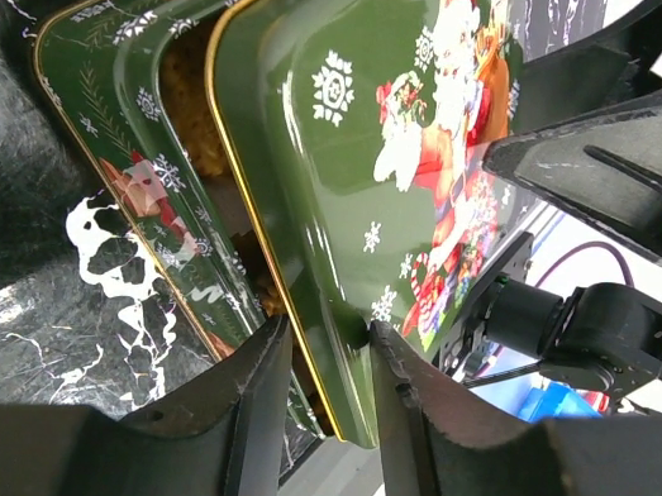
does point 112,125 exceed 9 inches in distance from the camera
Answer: No
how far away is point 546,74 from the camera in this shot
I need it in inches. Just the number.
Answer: 9.6
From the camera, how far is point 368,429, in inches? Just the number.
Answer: 6.5
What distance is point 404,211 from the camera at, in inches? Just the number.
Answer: 5.8
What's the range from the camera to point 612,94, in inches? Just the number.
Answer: 9.6
